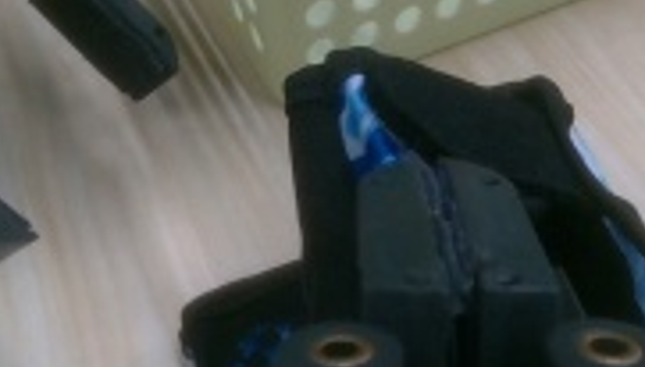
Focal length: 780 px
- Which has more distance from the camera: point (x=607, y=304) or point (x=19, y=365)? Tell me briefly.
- Farther: point (x=19, y=365)
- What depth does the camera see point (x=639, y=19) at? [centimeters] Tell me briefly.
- Looks like 26.7 centimeters.
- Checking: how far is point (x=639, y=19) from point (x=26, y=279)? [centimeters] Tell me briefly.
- approx 21.6 centimeters
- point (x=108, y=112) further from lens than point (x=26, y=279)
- yes
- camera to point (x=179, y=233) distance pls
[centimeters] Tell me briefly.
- Looks like 22.1 centimeters.
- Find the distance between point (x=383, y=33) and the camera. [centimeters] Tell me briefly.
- Depth: 23.6 centimeters.
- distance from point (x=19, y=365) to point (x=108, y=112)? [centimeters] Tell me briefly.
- About 8.4 centimeters, straight-line.
